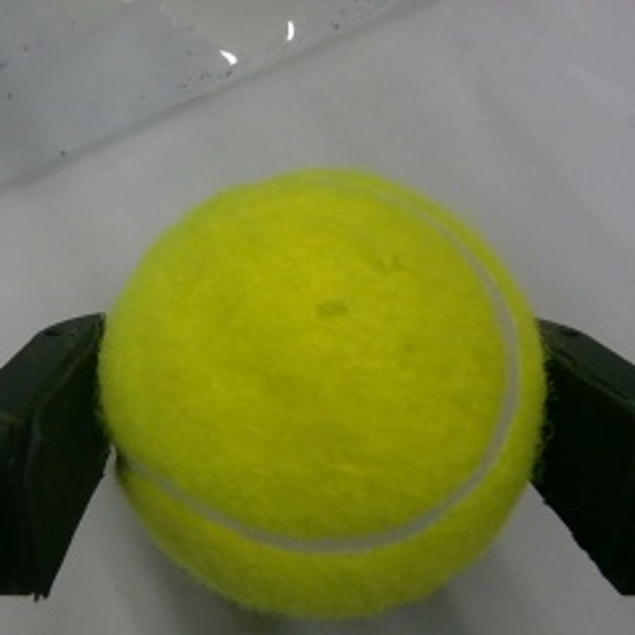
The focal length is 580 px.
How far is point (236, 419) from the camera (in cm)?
6.9
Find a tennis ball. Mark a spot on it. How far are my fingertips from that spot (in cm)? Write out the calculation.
Where the fingertips would meet: pixel (301, 350), depth ≈ 11.2 cm
Tennis ball: pixel (321, 377), depth ≈ 6.8 cm
Forward = object depth - fingertip depth = 6.8 - 11.2 = -4.4 cm
Right of the fingertips ≈ -0.1 cm
Down from the fingertips ≈ 0.1 cm
Total distance = √(forward² + right² + down²) = √((-4.4)² + (-0.1)² + 0.1²) = 4.4 cm
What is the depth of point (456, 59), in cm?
15.2
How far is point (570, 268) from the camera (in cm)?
13.3
